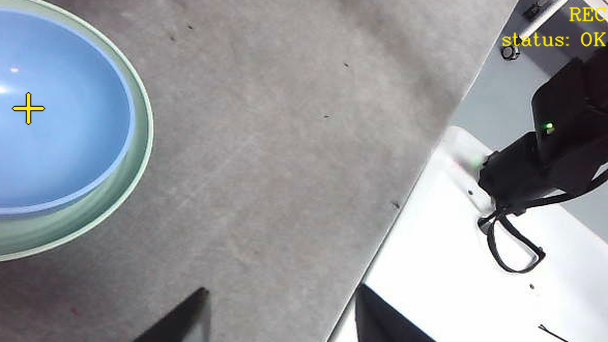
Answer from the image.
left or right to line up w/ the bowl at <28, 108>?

left

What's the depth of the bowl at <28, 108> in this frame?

32 centimeters

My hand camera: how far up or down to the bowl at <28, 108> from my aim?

up 1 centimeter

